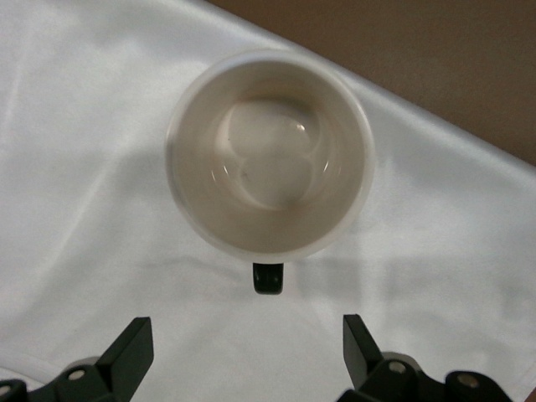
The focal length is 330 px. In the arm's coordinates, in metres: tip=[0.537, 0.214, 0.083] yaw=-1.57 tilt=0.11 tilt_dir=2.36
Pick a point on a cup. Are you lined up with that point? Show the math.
Cup: pixel (270, 144)
Spot straight below the gripper: (255, 290)
Gap right in the picture ≈ 0.007 m
Gap up in the picture ≈ 0.086 m
Picture right, in the arm's axes = (cos(yaw), sin(yaw)) = (cos(-1.57), sin(-1.57)) = (0.001, -1.000)
Picture up, in the arm's axes = (-sin(yaw), cos(yaw)) = (1.000, 0.001)
Move = gap right × picture right + gap up × picture up = 0.007 × (0.001, -1.000) + 0.086 × (1.000, 0.001) = (0.086, -0.007) m
New position = tip + move = (0.537, 0.214) + (0.086, -0.007) = (0.623, 0.207) m
Distance to move = √(0.086² + (-0.007)²) = 0.086 m
Lined up (within 0.02 m)? 0.086 ≥ 0.02, so no
